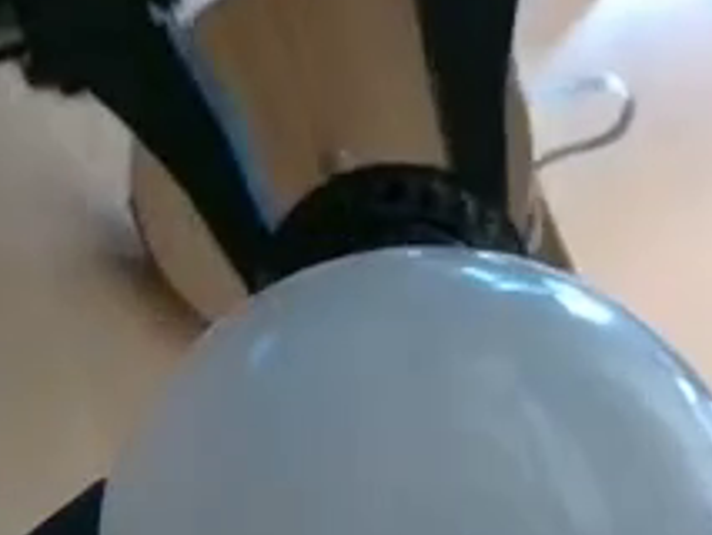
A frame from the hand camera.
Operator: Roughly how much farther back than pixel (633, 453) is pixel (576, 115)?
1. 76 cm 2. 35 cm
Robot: 1.
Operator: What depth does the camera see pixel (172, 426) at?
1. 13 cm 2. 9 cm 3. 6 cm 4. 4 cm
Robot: 2.
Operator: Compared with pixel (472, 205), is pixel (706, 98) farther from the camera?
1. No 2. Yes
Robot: 2.
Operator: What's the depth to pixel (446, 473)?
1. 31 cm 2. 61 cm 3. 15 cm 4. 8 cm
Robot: 4.
